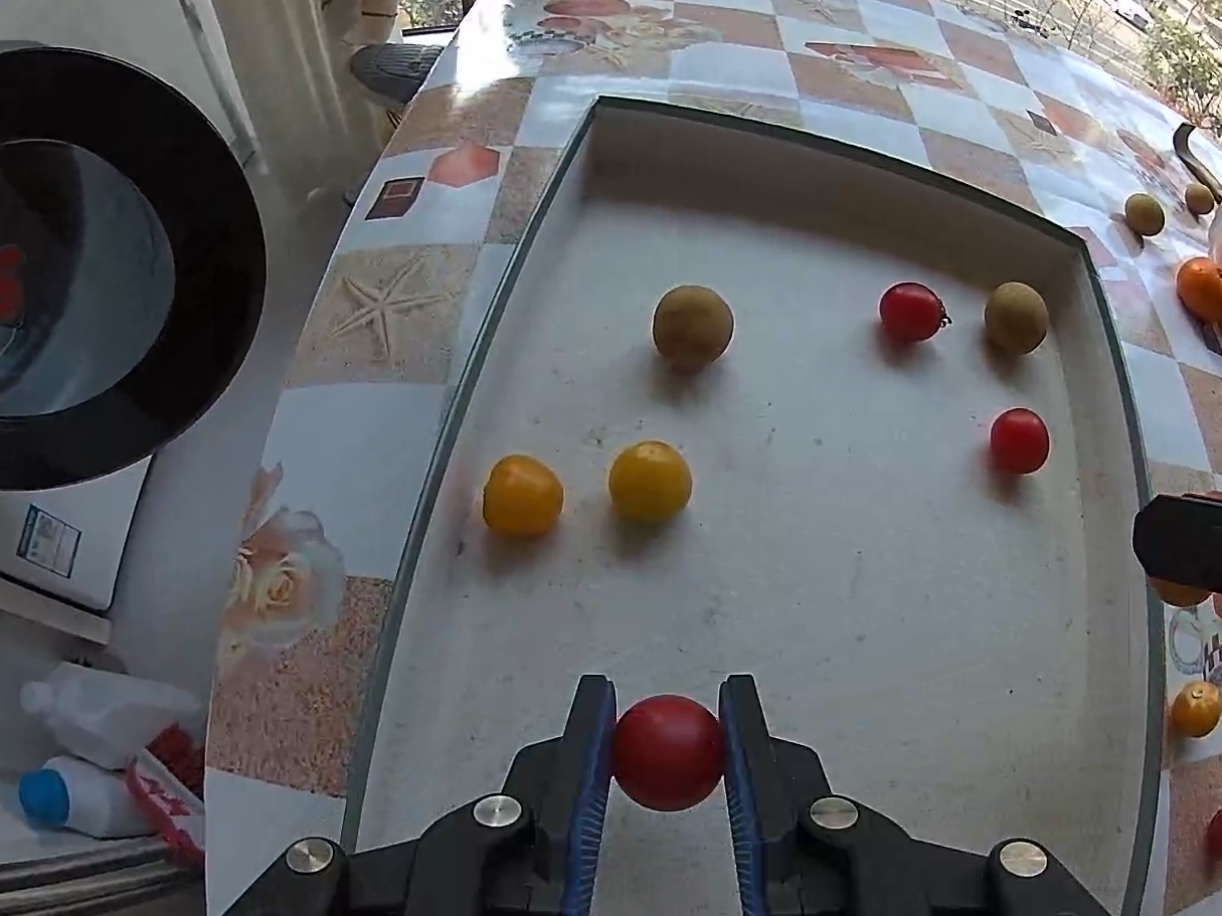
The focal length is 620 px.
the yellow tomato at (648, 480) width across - 2.2 cm
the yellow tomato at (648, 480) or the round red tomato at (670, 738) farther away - the yellow tomato
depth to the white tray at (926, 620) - 16.9 cm
